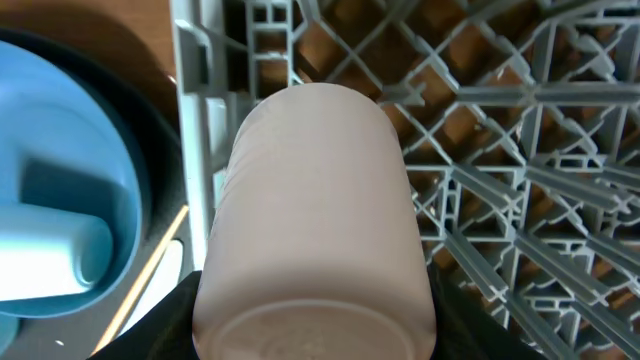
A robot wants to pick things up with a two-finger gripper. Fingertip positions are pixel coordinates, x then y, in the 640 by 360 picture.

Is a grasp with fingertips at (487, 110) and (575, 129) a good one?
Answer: No

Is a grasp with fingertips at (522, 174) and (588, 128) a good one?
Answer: No

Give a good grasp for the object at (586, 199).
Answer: [[541, 223], [612, 144]]

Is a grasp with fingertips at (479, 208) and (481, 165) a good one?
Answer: Yes

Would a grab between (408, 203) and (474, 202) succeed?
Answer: No

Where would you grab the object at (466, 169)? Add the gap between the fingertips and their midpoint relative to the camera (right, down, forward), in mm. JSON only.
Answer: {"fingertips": [[453, 185], [522, 184]], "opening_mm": 39, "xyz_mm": [100, 4, 190]}

